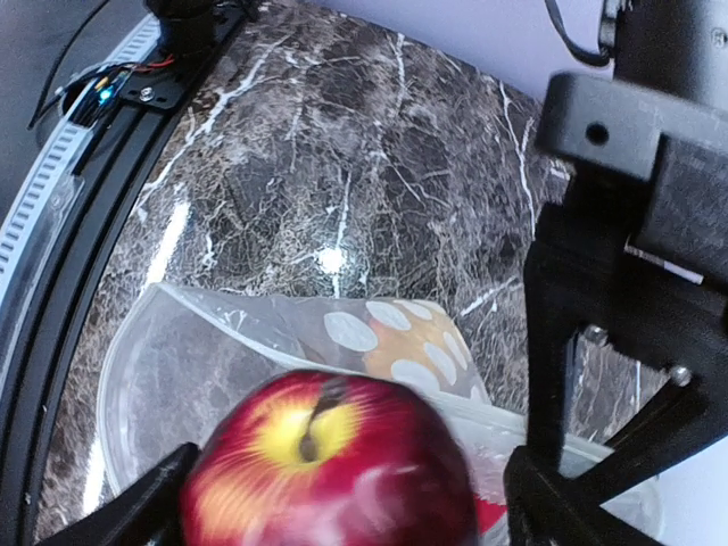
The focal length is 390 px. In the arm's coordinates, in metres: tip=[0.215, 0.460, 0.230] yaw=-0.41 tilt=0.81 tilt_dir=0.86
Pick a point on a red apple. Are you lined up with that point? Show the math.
Red apple: at (330, 466)
Spot straight below the gripper: (354, 471)
Gap right in the image ≈ -0.012 m
Gap up in the image ≈ 0.006 m
Image right, in the arm's axes = (cos(yaw), sin(yaw)) = (cos(-0.41), sin(-0.41)) = (0.917, -0.399)
Image up, in the arm's axes = (-sin(yaw), cos(yaw)) = (0.399, 0.917)
Move = gap right × image right + gap up × image up = -0.012 × (0.917, -0.399) + 0.006 × (0.399, 0.917) = (-0.009, 0.010) m
New position = tip + move = (0.215, 0.460) + (-0.009, 0.010) = (0.206, 0.470) m
Distance to move = √((-0.009)² + 0.010²) = 0.013 m
Lined up (within 0.02 m)? 0.013 < 0.02, so yes
